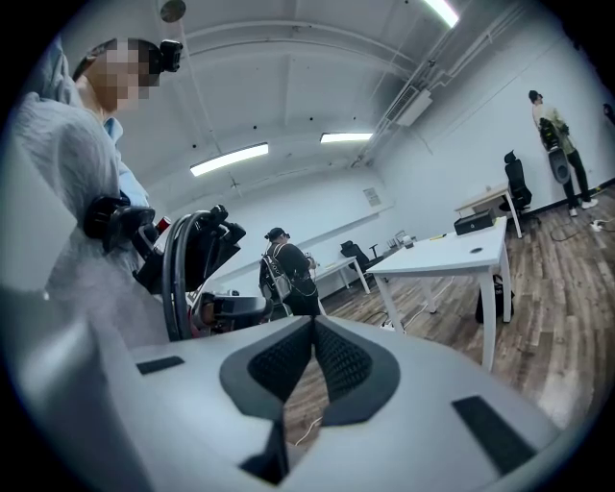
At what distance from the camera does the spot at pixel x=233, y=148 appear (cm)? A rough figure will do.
215 cm
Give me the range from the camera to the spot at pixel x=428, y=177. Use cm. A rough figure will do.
280 cm
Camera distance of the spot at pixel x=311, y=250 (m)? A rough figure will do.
3.36 m
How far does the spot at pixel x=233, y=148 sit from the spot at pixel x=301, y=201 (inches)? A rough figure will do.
73 in
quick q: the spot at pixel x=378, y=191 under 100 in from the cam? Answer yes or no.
no
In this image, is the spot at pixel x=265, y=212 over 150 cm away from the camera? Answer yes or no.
yes
